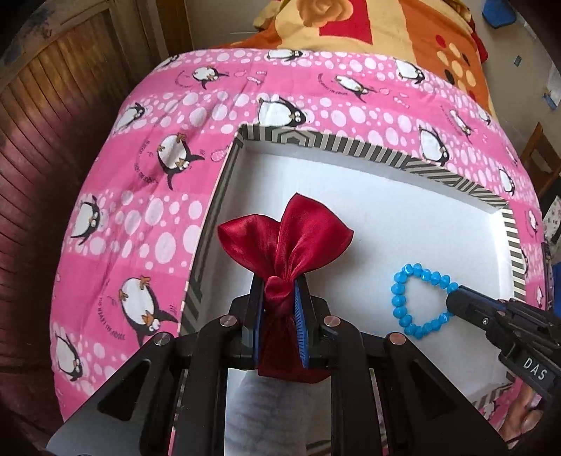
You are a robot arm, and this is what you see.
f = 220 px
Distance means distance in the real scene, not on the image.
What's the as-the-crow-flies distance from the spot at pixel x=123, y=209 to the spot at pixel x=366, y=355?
Just about 204 millimetres.
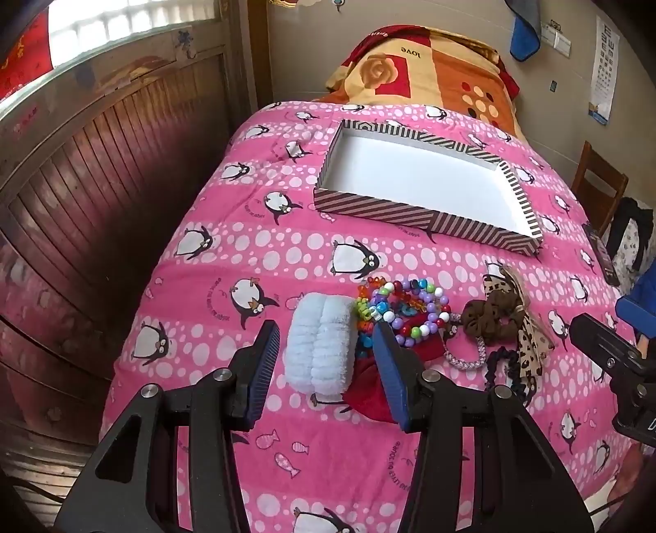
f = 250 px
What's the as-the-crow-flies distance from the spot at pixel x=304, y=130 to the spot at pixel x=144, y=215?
Just about 339 millimetres.
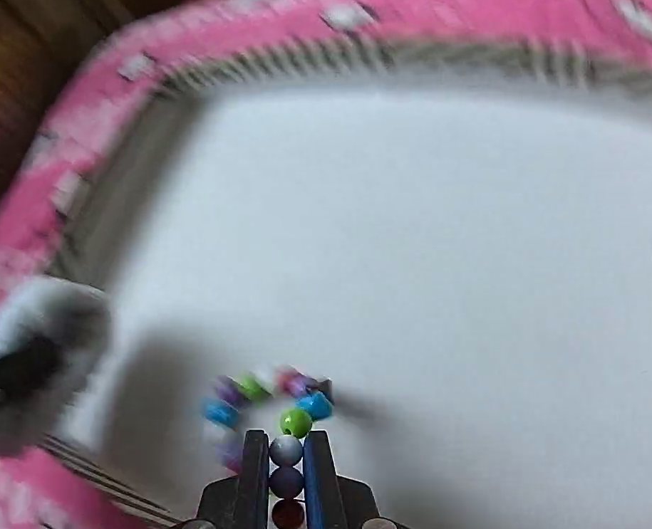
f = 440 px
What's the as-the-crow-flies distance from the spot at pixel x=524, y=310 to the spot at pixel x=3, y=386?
Just about 186 millimetres.
